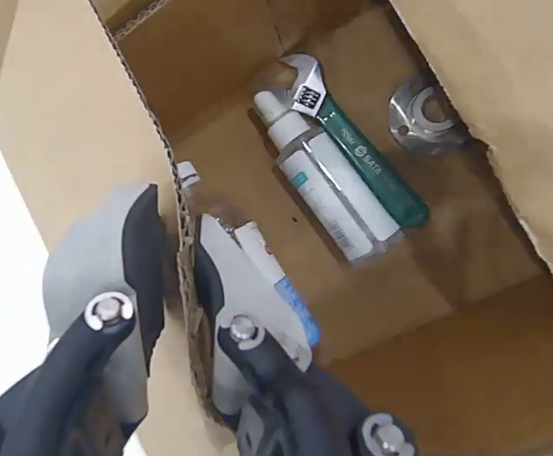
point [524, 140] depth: 24 centimetres
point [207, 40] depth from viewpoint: 23 centimetres
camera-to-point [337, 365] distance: 32 centimetres
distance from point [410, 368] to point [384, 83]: 20 centimetres
